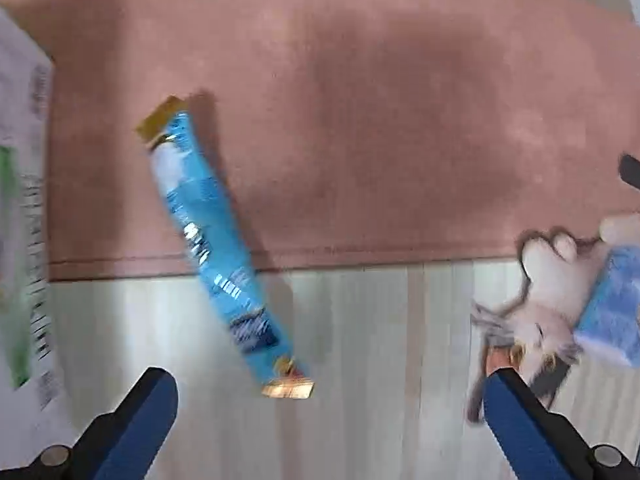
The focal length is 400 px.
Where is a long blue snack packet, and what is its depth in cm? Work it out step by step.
Pixel: (198, 208)
Edge pixels: (194, 267), (244, 244)
Apparent size = sqrt((244 - 194)**2 + (267 - 244)**2) = 55 px
Real size ~ 2.7 cm
Depth = focal length * real size / apparent size = 400 * 2.7 / 55 = 19.6 cm
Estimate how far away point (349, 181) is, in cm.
22.5
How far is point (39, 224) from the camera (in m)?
0.17
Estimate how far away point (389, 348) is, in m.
0.24
